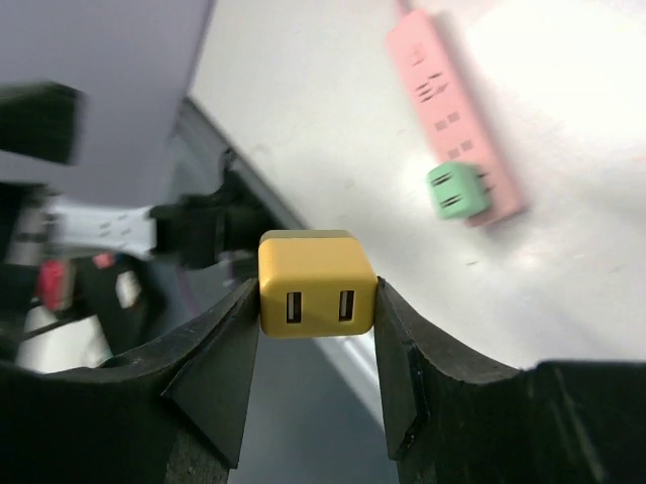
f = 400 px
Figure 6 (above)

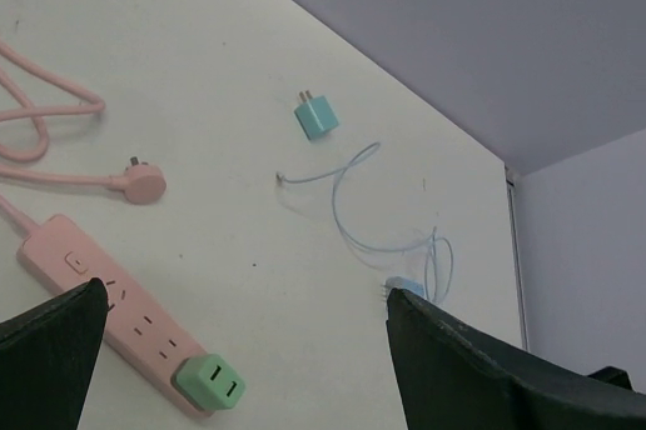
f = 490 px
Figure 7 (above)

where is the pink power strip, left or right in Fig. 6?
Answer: right
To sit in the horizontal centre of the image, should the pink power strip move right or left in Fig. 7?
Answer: right
